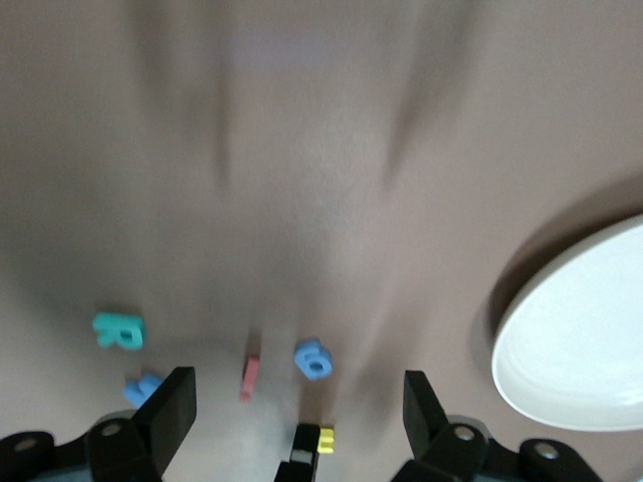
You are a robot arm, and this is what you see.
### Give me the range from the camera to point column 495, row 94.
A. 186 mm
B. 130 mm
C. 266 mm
A

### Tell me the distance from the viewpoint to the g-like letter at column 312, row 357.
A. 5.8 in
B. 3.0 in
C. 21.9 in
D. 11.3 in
D

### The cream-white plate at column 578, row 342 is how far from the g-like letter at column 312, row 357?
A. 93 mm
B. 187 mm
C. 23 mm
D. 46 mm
B

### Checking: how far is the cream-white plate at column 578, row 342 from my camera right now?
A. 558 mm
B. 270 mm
B

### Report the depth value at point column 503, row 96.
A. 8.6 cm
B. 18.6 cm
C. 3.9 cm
B

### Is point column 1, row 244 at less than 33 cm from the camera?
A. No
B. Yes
B

